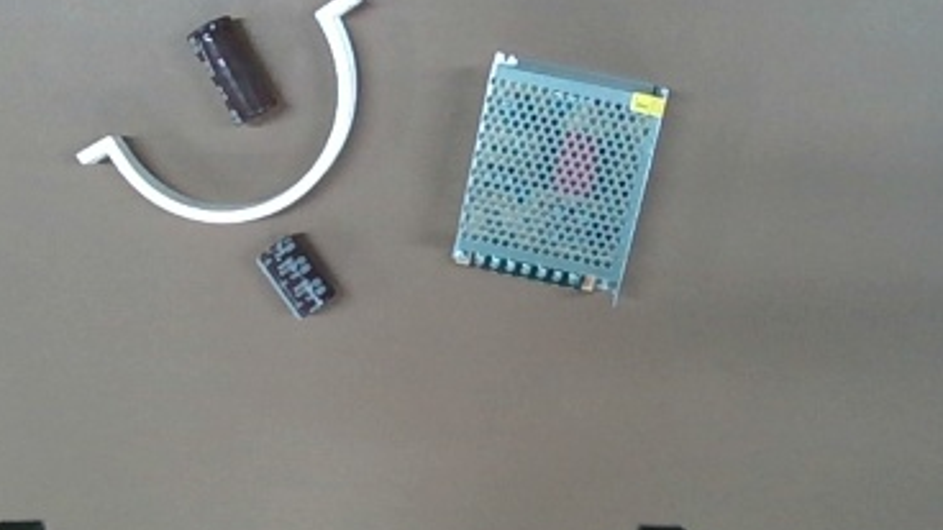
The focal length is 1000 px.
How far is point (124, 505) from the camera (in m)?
0.671
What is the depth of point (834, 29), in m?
0.575
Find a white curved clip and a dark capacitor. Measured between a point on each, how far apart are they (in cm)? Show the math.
White curved clip: pixel (114, 149), depth ≈ 60.4 cm
Dark capacitor: pixel (221, 42), depth ≈ 58.6 cm
Gap in the image plane ≈ 9.3 cm
Depth gap = 60.4 − 58.6 = 1.8 cm
Straight-line distance = √(gap in the image plane² + depth gap²) = √(9.3² + 1.8²) = 9.5 cm
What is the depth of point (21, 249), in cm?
64.5
